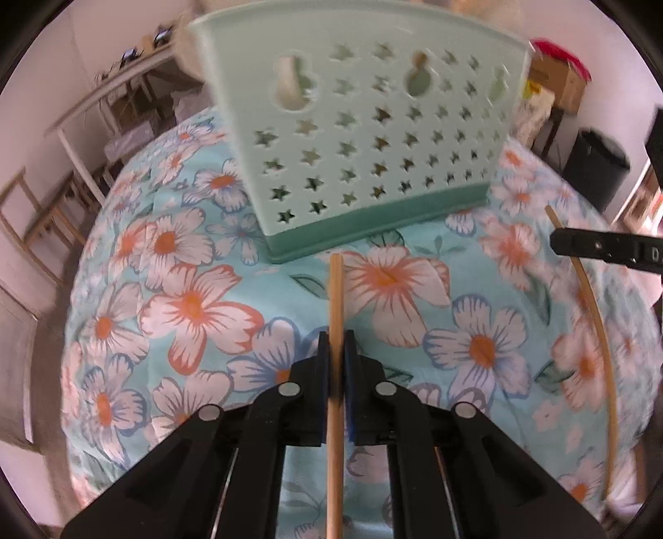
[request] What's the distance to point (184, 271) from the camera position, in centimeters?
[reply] 13.8 cm
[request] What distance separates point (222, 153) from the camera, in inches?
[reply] 8.2 in
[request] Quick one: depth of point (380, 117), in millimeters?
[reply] 102 mm
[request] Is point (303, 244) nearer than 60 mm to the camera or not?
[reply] No
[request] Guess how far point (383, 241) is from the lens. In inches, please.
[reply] 6.2 in
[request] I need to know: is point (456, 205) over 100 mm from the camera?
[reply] Yes
